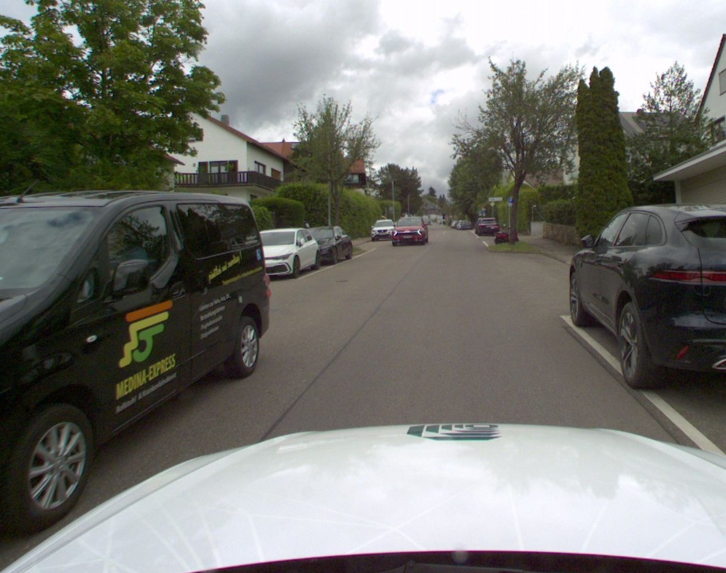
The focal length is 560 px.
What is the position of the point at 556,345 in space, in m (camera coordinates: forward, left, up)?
(6.48, -2.32, -0.70)

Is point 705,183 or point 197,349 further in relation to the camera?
point 705,183

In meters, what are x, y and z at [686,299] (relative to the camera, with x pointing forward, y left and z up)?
(3.98, -2.48, -0.11)

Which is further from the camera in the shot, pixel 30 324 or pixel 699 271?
pixel 699 271

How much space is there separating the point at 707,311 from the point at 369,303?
23.0 feet

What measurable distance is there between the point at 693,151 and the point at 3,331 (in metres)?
23.4

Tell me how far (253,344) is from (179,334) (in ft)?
6.07

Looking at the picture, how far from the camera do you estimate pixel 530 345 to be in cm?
660

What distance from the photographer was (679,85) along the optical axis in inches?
804

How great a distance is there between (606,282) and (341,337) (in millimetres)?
3408

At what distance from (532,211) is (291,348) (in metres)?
36.3

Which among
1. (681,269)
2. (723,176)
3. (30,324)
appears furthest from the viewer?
(723,176)

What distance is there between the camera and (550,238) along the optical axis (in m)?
32.0

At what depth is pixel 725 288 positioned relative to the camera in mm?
3469

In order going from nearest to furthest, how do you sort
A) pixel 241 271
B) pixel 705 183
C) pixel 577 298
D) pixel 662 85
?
pixel 241 271 → pixel 577 298 → pixel 705 183 → pixel 662 85

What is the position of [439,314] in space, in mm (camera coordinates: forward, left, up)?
(8997, -1272, -428)

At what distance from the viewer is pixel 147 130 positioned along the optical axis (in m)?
16.4

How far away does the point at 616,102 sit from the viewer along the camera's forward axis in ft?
68.5

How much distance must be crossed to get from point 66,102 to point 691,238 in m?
15.8

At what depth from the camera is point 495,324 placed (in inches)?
314

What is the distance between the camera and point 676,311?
406 cm

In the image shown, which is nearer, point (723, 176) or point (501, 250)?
point (723, 176)

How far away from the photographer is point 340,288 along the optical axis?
13.0 m
